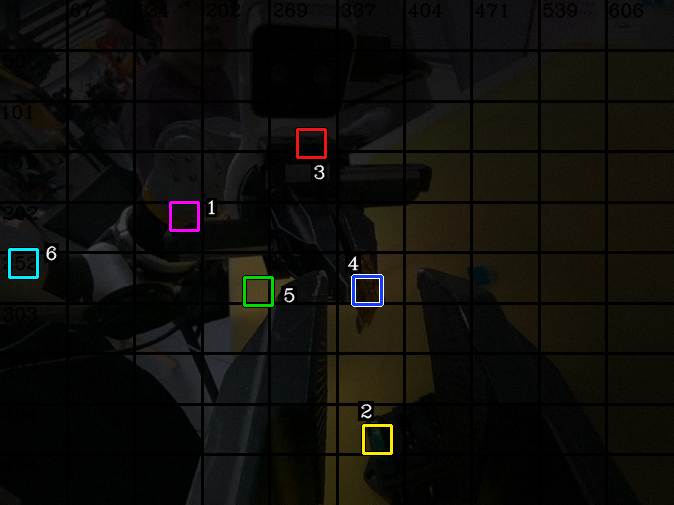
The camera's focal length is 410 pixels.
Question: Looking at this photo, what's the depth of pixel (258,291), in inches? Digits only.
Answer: 16.5

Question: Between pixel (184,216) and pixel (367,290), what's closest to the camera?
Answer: pixel (367,290)

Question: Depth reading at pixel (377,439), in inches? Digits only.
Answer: 7.9

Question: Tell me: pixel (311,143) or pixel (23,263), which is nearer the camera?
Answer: pixel (311,143)

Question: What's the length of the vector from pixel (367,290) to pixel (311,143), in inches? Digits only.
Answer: 3.5

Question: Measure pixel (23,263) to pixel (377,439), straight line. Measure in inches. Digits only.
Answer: 10.2

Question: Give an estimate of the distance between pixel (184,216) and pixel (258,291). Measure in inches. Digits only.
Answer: 5.9

